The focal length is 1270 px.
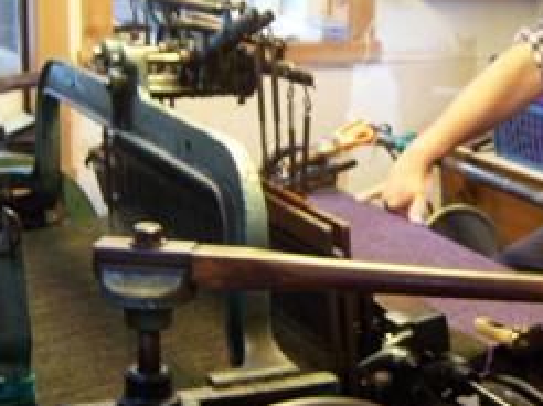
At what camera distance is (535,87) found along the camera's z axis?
2981 mm

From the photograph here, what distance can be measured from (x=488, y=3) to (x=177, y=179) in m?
2.87

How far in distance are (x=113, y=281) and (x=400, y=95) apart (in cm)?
337

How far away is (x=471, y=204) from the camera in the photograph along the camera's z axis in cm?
436

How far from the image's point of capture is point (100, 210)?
4349 millimetres

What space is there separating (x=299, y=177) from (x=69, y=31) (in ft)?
4.03

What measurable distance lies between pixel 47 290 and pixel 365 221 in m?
1.58

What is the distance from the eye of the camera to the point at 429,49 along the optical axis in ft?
15.3

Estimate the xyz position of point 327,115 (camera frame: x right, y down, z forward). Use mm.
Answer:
(203, -315, 4572)

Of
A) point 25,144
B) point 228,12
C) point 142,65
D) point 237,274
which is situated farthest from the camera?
point 25,144

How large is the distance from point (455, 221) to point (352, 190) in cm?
97

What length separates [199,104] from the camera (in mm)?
4381

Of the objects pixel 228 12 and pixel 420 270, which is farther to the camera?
pixel 228 12

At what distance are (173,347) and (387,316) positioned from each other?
0.52 meters

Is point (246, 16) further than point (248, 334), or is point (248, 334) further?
point (246, 16)

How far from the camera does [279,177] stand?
3.26 m

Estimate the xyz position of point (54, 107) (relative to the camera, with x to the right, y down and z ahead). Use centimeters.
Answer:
(-45, -20, 271)

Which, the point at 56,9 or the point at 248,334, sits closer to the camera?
the point at 248,334

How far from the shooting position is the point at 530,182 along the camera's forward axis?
150 inches

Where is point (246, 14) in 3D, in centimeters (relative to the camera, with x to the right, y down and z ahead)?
(-5, -35, 232)

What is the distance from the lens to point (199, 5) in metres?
2.59

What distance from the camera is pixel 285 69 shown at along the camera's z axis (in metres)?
2.43

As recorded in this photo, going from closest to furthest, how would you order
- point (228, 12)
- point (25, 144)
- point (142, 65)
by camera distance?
point (142, 65), point (228, 12), point (25, 144)
